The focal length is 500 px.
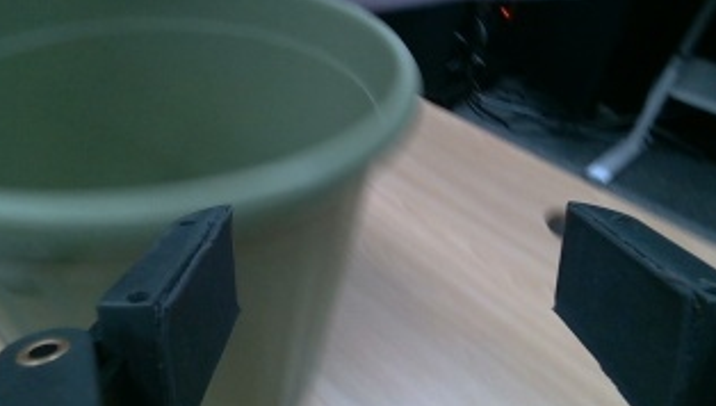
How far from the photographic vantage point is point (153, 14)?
0.279m

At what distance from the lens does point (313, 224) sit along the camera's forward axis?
0.169 m

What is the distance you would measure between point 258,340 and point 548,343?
234 millimetres

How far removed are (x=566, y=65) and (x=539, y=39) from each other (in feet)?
0.584

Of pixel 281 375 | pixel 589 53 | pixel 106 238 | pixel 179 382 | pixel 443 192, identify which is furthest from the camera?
pixel 589 53

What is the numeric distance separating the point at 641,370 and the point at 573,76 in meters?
1.931

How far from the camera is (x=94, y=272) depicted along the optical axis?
0.134 meters

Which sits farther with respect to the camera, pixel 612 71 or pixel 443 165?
pixel 612 71

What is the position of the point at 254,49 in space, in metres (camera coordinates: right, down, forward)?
(-0.061, -0.091, 0.291)

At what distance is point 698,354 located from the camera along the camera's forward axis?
61mm

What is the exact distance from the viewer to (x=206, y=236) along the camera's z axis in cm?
8.0

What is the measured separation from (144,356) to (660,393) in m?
0.068

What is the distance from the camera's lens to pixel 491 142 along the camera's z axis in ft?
1.835

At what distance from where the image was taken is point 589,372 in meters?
0.335

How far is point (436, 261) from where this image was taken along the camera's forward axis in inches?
15.78

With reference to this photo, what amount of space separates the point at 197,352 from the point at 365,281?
0.998 feet

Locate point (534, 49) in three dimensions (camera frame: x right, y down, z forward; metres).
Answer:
(0.701, -0.611, 1.961)

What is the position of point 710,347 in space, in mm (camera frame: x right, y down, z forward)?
(43, 18, 61)

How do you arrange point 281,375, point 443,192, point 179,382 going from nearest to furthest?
point 179,382 → point 281,375 → point 443,192

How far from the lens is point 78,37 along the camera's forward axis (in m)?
0.266

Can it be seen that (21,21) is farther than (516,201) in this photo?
No

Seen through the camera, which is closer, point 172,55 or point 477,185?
point 172,55

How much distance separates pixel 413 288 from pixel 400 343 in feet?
0.168
